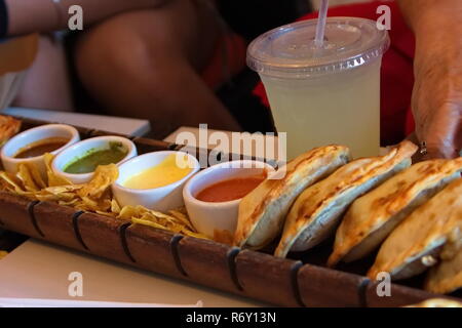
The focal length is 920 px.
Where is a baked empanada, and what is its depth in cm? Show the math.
Pixel: (337, 198)
Edges: (274, 254), (410, 141)
Size in pixels = √((410 - 274)² + (254 - 141)²) = 177 px
Physical size ≈ 10.8 cm
Depth = focal length × physical size / size in pixels = 920 × 10.8 / 177 = 56.1 cm
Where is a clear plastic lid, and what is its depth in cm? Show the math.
Pixel: (311, 57)
Edges: (247, 57), (388, 38)
Size in pixels = √((388 - 247)² + (57 - 38)²) = 142 px
Physical size ≈ 10.3 cm
Depth = focal length × physical size / size in pixels = 920 × 10.3 / 142 = 66.7 cm
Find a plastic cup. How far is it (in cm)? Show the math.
Pixel: (323, 83)
Edges: (291, 24), (364, 155)
Size in pixels = √((364 - 291)² + (155 - 24)²) = 150 px
Physical size ≈ 11.0 cm
Depth = focal length × physical size / size in pixels = 920 × 11.0 / 150 = 67.5 cm
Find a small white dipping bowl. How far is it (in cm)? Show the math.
Pixel: (218, 210)
Edges: (194, 227), (247, 161)
Size in pixels = √((247 - 194)² + (227 - 161)²) = 85 px
Physical size ≈ 5.7 cm
Depth = focal length × physical size / size in pixels = 920 × 5.7 / 85 = 61.7 cm
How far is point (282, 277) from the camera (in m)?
0.553
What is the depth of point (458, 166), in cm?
54.8
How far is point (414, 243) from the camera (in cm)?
52.5
